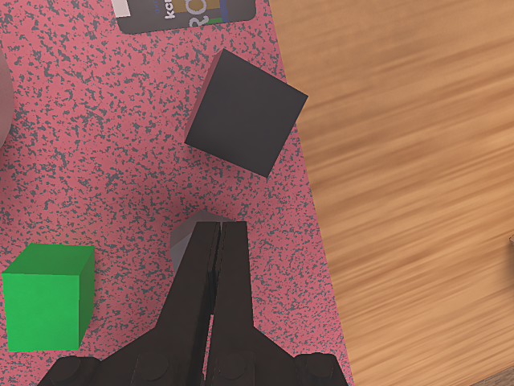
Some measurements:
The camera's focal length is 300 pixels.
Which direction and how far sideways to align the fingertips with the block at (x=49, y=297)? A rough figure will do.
7 cm left
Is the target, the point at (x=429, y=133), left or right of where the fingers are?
right
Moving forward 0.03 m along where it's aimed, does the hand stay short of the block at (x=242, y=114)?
no
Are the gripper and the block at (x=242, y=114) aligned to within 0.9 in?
no
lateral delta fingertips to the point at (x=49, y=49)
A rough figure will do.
7 cm left
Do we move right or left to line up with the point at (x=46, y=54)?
left
